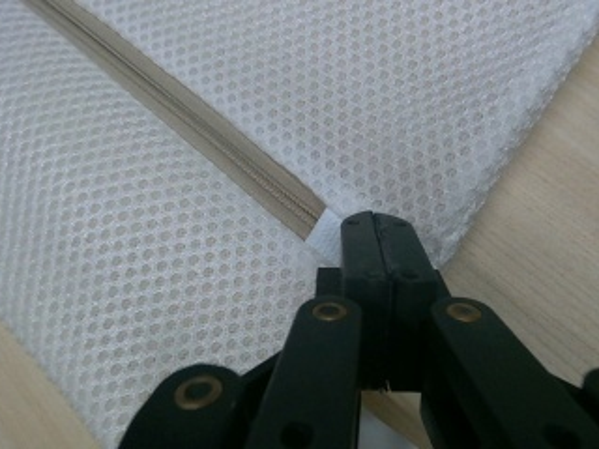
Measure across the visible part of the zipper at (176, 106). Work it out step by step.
Actual size ≈ 1.2 cm
Opposite edges: (164, 120), (190, 90)
Apparent size = √((190 - 164)² + (120 - 90)²) = 40 px
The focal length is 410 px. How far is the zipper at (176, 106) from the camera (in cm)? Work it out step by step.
Depth = focal length × actual size / apparent size = 410 × 1.2 / 40 = 12.3 cm
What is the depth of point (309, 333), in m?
0.063
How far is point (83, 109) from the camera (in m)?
0.132
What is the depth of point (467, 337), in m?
0.062
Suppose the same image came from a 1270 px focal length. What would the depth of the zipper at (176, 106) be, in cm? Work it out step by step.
Depth = focal length × actual size / apparent size = 1270 × 1.2 / 40 = 38.1 cm
